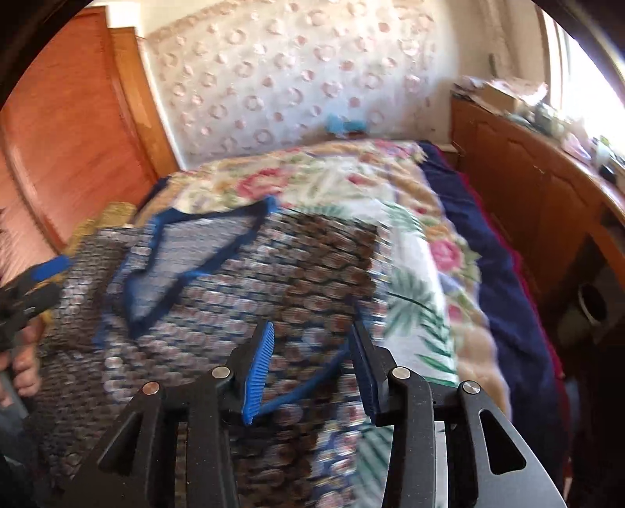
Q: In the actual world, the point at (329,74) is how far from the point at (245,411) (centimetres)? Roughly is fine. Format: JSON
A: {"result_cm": 193}
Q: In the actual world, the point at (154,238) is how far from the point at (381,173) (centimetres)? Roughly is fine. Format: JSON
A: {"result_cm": 84}
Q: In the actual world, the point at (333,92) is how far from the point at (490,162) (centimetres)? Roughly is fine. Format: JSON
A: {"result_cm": 119}
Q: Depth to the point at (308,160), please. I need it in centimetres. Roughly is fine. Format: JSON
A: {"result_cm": 106}
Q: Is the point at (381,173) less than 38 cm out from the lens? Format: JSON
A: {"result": false}
